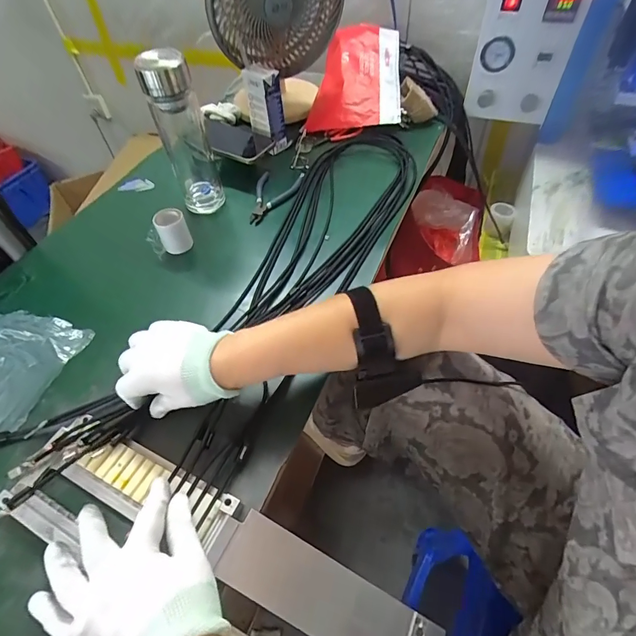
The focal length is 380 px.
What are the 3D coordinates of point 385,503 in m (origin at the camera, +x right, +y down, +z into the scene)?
(0.189, 0.523, 1.070)

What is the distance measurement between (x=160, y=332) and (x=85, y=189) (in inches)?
60.97

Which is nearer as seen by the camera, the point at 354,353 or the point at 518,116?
the point at 354,353

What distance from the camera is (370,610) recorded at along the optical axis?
328 mm

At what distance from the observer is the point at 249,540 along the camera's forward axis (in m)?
0.321

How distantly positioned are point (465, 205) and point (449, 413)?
2.124ft

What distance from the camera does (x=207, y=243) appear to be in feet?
1.885

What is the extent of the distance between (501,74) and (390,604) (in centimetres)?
85.4

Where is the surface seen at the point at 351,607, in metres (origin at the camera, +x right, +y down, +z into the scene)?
(0.028, 0.247, 0.324)

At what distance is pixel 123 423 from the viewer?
1.281 feet

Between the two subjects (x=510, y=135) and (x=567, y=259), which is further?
(x=510, y=135)

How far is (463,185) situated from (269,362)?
78.9 cm

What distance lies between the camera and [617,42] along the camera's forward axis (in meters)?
0.523

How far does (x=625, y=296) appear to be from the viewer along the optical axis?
0.719ft

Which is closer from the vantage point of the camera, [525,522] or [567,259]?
[567,259]

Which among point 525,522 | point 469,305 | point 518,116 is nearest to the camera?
point 469,305

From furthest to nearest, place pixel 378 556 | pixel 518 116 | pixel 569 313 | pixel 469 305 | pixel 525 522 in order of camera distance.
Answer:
1. pixel 378 556
2. pixel 518 116
3. pixel 525 522
4. pixel 469 305
5. pixel 569 313

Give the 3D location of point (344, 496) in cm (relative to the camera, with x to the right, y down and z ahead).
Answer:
(7.5, 50.6, 107.5)

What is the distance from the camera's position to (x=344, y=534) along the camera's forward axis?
1.066m

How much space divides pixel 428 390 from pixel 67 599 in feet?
1.125

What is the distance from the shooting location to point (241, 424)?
384mm

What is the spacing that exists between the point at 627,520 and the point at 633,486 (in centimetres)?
2.1

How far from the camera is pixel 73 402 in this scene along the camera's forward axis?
415 millimetres
